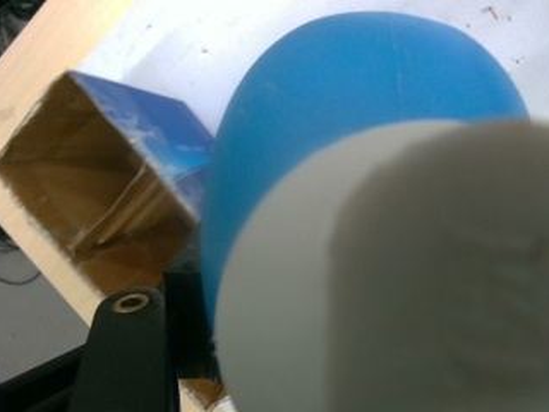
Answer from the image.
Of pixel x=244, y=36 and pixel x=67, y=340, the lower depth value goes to pixel x=244, y=36.
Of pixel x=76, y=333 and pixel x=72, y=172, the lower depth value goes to pixel x=72, y=172.
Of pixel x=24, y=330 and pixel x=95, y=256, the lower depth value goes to pixel x=95, y=256.
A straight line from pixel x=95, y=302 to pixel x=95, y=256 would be 225 mm long.
